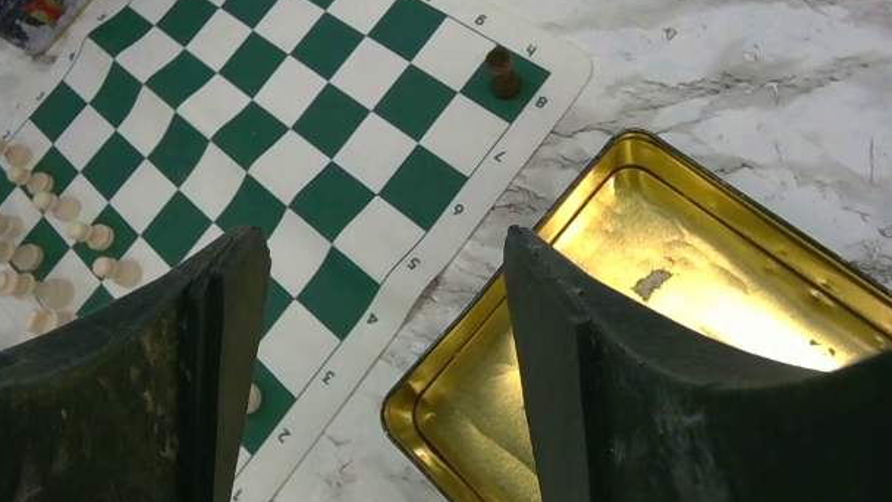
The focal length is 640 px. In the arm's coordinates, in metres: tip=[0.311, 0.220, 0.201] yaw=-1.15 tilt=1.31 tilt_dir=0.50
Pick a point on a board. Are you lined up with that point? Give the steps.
Board: at (270, 100)
Going straight down, the gripper lands at: (504, 346)
Gap right in the picture ≈ -0.135 m
Gap up in the picture ≈ 0.154 m
Picture right, in the arm's axes = (cos(yaw), sin(yaw)) = (cos(-1.15), sin(-1.15)) = (0.408, -0.913)
Picture up, in the arm's axes = (-sin(yaw), cos(yaw)) = (0.913, 0.408)
Move = gap right × picture right + gap up × picture up = -0.135 × (0.408, -0.913) + 0.154 × (0.913, 0.408) = (0.086, 0.186) m
New position = tip + move = (0.311, 0.220) + (0.086, 0.186) = (0.397, 0.406) m
Length of the move = √(0.086² + 0.186²) = 0.205 m
Lined up (within 0.02 m)? 0.205 ≥ 0.02, so no
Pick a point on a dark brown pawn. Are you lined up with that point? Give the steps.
Dark brown pawn: at (503, 78)
Going straight down, the gripper lands at: (504, 346)
Gap right in the picture ≈ 0.013 m
Gap up in the picture ≈ 0.132 m
Picture right, in the arm's axes = (cos(yaw), sin(yaw)) = (cos(-1.15), sin(-1.15)) = (0.408, -0.913)
Picture up, in the arm's axes = (-sin(yaw), cos(yaw)) = (0.913, 0.408)
Move = gap right × picture right + gap up × picture up = 0.013 × (0.408, -0.913) + 0.132 × (0.913, 0.408) = (0.126, 0.042) m
New position = tip + move = (0.311, 0.220) + (0.126, 0.042) = (0.437, 0.262) m
Length of the move = √(0.126² + 0.042²) = 0.133 m
Lined up (within 0.02 m)? 0.133 ≥ 0.02, so no
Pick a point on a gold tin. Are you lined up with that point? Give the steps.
Gold tin: at (646, 215)
Going straight down, the gripper lands at: (504, 346)
Gap right in the picture ≈ 0.074 m
Gap up in the picture ≈ 0.058 m
Picture right, in the arm's axes = (cos(yaw), sin(yaw)) = (cos(-1.15), sin(-1.15)) = (0.408, -0.913)
Picture up, in the arm's axes = (-sin(yaw), cos(yaw)) = (0.913, 0.408)
Move = gap right × picture right + gap up × picture up = 0.074 × (0.408, -0.913) + 0.058 × (0.913, 0.408) = (0.083, -0.044) m
New position = tip + move = (0.311, 0.220) + (0.083, -0.044) = (0.394, 0.176) m
Length of the move = √(0.083² + (-0.044)²) = 0.094 m
Lined up (within 0.02 m)? 0.094 ≥ 0.02, so no
